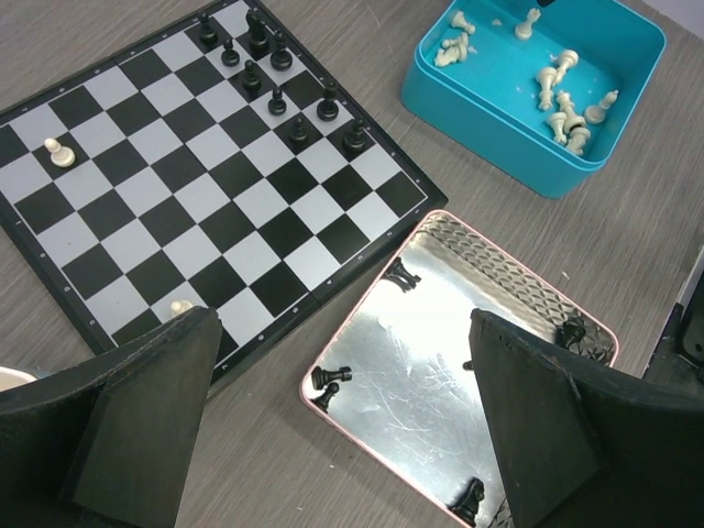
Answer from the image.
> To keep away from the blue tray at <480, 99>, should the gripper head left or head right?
Left.
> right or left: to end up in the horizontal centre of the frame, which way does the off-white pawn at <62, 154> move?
Right.
